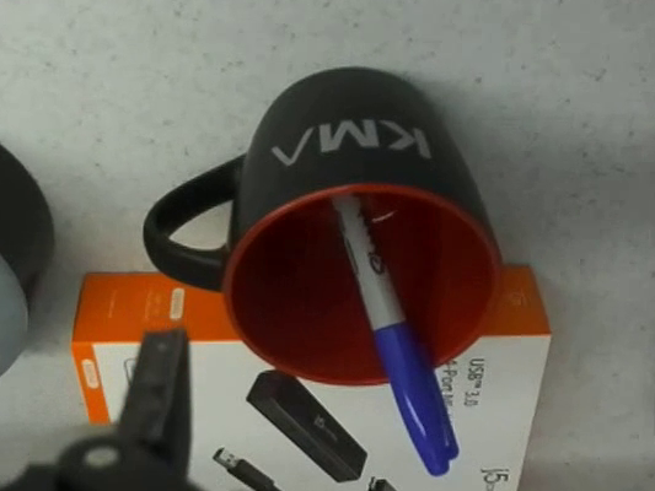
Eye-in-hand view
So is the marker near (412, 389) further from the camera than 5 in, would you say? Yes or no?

yes

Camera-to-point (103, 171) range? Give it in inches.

14.1 in

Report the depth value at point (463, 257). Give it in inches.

12.2 in

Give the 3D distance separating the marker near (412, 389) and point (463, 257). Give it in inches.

1.9 in

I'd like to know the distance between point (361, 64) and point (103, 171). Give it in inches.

4.4 in

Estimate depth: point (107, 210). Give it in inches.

14.6 in

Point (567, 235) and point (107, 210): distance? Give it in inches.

7.6 in

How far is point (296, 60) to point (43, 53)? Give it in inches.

3.7 in

